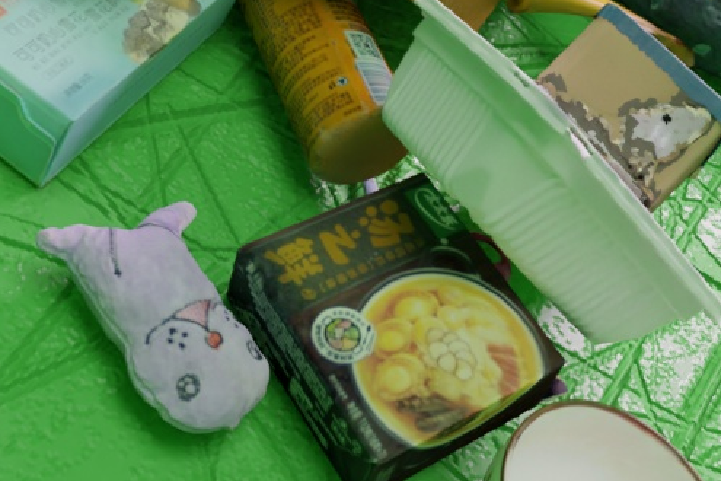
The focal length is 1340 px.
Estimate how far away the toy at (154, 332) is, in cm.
56.1
